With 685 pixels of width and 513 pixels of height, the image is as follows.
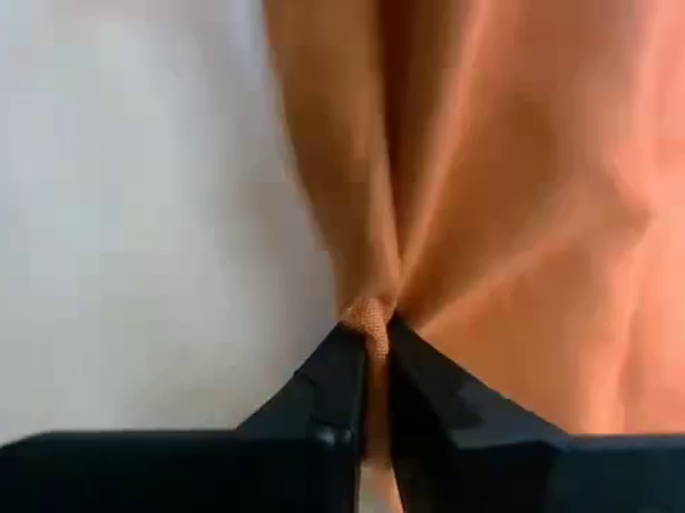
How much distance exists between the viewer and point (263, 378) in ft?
0.46

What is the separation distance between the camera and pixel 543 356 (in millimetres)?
140

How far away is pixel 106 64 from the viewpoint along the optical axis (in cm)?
15.8

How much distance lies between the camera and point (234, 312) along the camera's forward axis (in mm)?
142

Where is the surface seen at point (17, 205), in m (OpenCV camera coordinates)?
(-0.105, -0.016, 0.145)

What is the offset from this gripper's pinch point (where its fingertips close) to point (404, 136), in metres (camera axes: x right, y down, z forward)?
(0.010, -0.054, 0.025)

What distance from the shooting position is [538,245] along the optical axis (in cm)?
14.3

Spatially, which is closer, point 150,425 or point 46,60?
point 150,425

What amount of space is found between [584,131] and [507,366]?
0.08m

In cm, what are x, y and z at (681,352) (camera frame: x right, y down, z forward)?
(10.9, 3.1, 15.0)

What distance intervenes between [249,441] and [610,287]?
14.4 cm

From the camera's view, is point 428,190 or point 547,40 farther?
point 547,40

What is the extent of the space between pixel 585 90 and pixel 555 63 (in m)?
0.01

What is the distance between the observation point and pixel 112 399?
13.5 centimetres

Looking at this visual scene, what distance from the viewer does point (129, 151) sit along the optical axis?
0.15 metres

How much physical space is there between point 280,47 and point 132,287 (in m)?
0.09

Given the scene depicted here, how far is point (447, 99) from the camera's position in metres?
0.14

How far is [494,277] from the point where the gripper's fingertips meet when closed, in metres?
0.05

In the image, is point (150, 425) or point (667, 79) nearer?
point (150, 425)

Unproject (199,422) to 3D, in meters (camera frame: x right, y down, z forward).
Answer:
(-0.042, 0.049, 0.135)

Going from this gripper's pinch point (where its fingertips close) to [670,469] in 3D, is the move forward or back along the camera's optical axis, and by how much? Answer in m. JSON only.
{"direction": "back", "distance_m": 0.074}

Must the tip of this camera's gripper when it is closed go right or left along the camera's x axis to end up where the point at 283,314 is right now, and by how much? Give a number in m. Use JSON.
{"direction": "left", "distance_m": 0.026}

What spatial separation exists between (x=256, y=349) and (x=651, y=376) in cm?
12.5

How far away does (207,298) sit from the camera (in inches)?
5.62

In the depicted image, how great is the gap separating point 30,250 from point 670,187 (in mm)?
211
